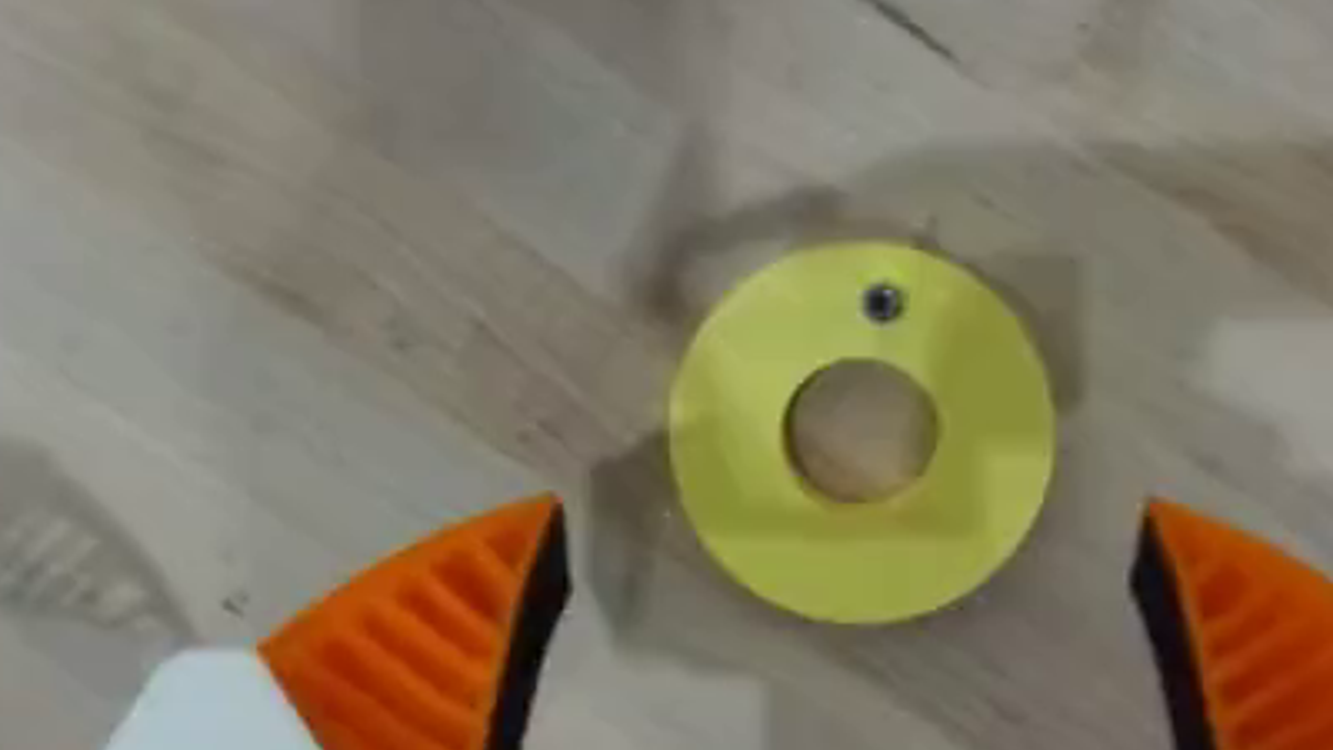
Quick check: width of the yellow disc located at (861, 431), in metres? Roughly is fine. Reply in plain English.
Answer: The yellow disc located at (861, 431) is approximately 0.09 metres in width.
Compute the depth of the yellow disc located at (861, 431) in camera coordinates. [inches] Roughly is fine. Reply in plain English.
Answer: Seen from the camera, the yellow disc located at (861, 431) lies at a depth of 12 inches.
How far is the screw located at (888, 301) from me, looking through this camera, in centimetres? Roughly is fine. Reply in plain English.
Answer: The range from the camera to the screw located at (888, 301) is 28 centimetres.
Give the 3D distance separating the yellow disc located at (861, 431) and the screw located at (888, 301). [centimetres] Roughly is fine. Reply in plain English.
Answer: distance from the yellow disc located at (861, 431) to the screw located at (888, 301) is roughly 4 centimetres
